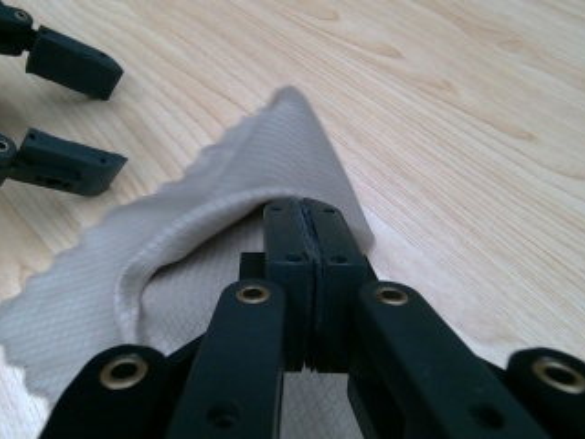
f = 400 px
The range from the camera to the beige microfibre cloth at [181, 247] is 5.7 inches.
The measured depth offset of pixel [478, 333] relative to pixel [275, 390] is 4.1 inches.
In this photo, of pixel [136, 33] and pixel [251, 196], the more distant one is pixel [136, 33].
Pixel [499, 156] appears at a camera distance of 8.0 inches.
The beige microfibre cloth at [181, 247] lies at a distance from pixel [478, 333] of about 4.6 inches.
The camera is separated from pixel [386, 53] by 9.4 inches.
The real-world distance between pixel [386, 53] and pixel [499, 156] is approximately 3.5 inches.
